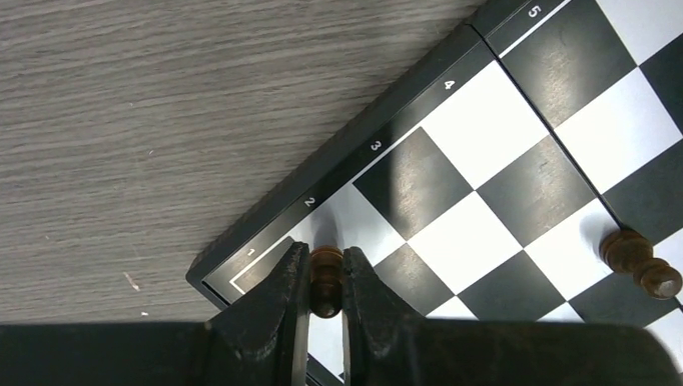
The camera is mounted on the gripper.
In terms of depth, which comes first from the camera: the spot at pixel [549, 98] or the spot at pixel [15, 226]?
the spot at pixel [549, 98]
I need to know if the spot at pixel [518, 270] is closer than 24 cm to the camera. True or false?
true
Pick the farther one: the spot at pixel [612, 137] or the spot at pixel [505, 306].
the spot at pixel [505, 306]
Kindly provide the distance between the spot at pixel [15, 226] and the spot at pixel [505, 306].
about 21.0 cm
How much distance separates the camera from the spot at pixel [1, 55]?
about 15.7 cm
camera to the spot at pixel [205, 98] distance pls
about 16.3 cm
